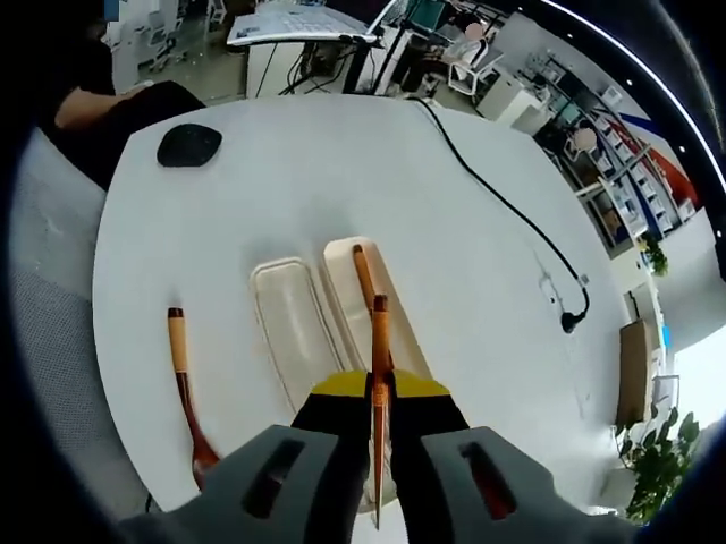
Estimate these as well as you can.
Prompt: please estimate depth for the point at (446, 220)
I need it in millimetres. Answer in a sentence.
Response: The point at (446, 220) lies at roughly 297 mm from the camera.

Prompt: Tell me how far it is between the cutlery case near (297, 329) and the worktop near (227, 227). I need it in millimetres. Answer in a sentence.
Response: The segment joining the cutlery case near (297, 329) and the worktop near (227, 227) has a length of 121 mm.

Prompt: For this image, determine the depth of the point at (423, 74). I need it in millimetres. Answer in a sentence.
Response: Looking through the camera, the point at (423, 74) is about 1567 mm away.

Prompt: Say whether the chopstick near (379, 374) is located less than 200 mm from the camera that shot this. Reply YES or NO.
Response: YES

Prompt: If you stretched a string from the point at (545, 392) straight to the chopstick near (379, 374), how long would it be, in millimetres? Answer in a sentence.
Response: The chopstick near (379, 374) lies at a distance from the point at (545, 392) of about 294 mm.

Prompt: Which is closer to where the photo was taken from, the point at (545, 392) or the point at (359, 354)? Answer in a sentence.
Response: Depth-wise, of the point at (545, 392) and the point at (359, 354), the nearer is the point at (359, 354).

